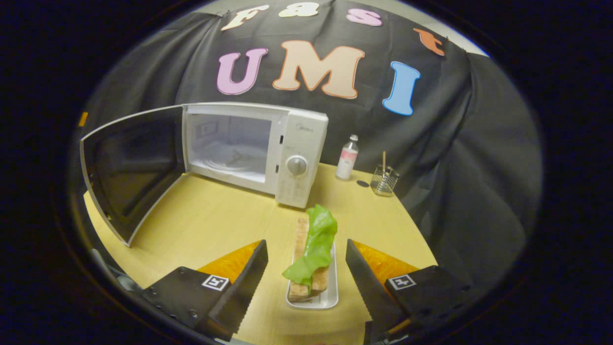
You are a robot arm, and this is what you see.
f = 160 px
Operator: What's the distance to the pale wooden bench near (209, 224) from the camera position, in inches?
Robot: 11.0 inches
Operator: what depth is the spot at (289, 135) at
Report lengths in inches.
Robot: 12.2 inches
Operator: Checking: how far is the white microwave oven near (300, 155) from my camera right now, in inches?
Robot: 12.9 inches
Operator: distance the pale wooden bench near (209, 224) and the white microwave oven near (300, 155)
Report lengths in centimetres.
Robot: 26.6 centimetres
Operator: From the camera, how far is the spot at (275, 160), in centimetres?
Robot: 37.1 centimetres
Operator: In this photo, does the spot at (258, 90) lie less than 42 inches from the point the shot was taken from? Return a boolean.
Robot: true
